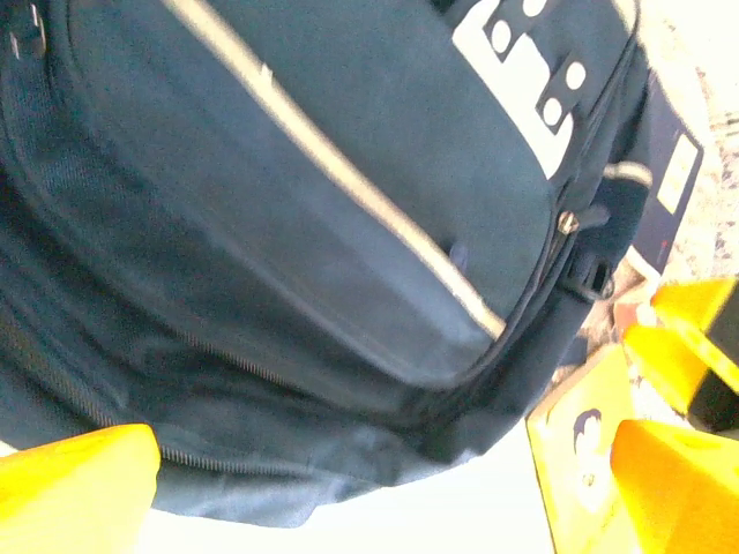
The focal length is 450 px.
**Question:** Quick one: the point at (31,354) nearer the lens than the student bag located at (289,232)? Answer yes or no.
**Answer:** Yes.

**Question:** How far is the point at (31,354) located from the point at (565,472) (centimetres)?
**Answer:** Straight line: 39.7 centimetres.

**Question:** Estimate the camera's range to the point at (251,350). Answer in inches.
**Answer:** Looks like 6.7 inches.

